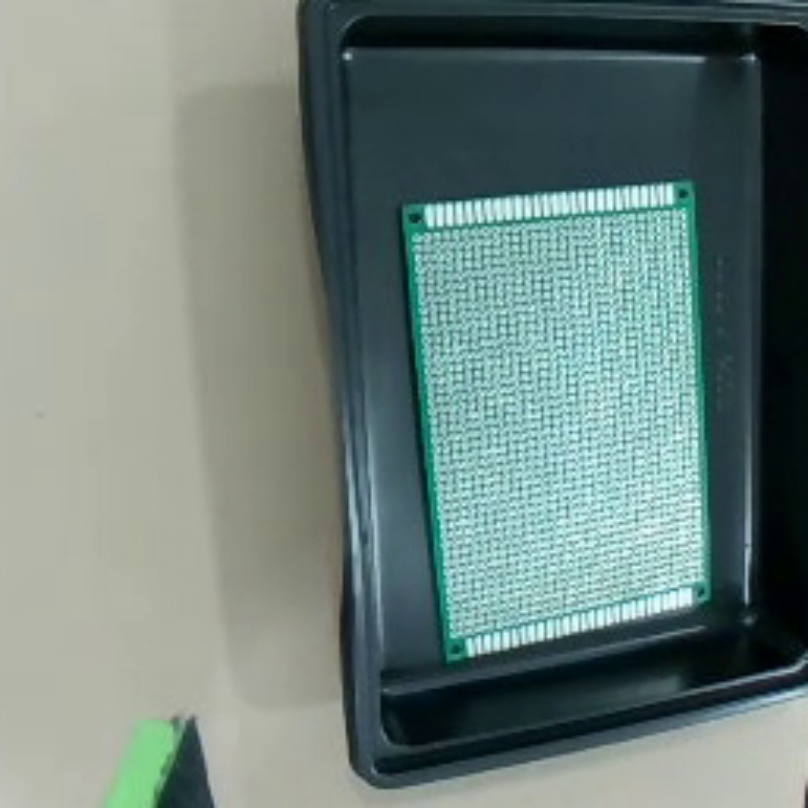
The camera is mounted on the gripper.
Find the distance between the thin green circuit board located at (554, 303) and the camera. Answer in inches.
approx. 11.4 inches
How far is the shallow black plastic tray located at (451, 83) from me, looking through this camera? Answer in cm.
approx. 27.0 centimeters
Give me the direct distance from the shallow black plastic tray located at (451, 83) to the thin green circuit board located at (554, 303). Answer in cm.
approx. 6.1 centimeters
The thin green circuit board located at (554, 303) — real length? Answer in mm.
approx. 119 millimeters
